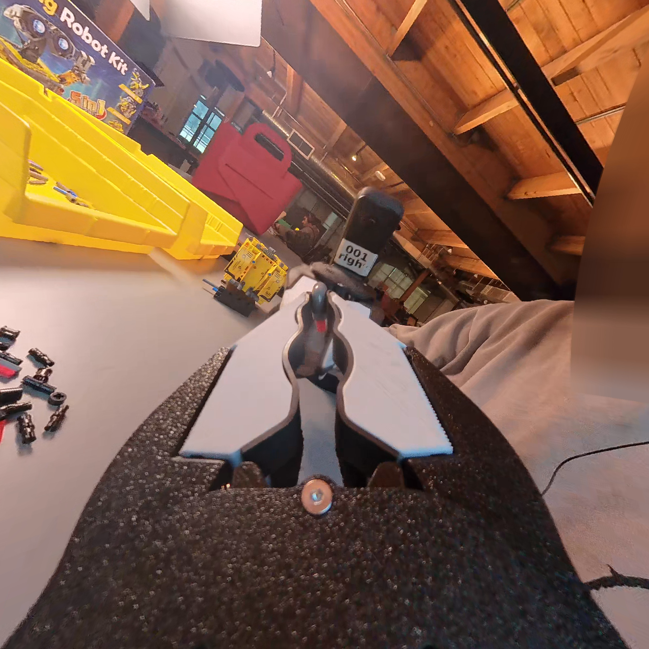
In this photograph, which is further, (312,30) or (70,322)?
(312,30)

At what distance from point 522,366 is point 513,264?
16.189 ft

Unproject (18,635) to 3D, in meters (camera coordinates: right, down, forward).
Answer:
(-0.045, 0.046, 0.040)

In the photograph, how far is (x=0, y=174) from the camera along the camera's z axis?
0.219m

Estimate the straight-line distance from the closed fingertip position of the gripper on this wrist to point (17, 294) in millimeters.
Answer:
238

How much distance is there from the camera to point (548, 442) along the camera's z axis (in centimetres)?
23.2

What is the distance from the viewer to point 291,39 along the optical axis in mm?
3361

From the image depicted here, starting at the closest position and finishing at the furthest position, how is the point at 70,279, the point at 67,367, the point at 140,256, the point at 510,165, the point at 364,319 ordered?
the point at 364,319, the point at 67,367, the point at 70,279, the point at 140,256, the point at 510,165

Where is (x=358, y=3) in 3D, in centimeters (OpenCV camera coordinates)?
(38.4, -358.5, 304.5)

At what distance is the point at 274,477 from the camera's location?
0.210m

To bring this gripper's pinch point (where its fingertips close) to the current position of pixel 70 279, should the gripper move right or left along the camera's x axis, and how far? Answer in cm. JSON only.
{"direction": "left", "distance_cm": 24.1}

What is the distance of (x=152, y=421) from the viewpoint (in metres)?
0.070

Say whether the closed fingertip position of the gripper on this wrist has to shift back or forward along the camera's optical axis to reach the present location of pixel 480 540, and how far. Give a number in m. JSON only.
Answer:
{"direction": "back", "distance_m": 0.106}

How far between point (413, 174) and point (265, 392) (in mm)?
4620

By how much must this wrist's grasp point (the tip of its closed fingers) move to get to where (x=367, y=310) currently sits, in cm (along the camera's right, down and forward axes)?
(3.9, 0.2, 8.9)

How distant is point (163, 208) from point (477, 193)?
4541 mm

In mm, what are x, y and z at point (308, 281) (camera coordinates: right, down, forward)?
(-14, -37, 234)

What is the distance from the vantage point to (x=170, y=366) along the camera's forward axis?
0.817 feet

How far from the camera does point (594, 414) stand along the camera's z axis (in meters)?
0.228

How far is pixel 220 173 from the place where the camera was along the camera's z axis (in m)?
0.974

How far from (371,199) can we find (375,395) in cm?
20.6

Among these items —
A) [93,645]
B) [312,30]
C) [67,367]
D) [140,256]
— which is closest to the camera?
[93,645]

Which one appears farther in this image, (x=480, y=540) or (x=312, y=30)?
(x=312, y=30)

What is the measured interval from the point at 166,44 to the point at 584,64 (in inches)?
208.03

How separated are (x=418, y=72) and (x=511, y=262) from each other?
2.921 m

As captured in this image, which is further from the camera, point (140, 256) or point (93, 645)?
point (140, 256)

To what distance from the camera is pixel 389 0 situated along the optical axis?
287.3 centimetres
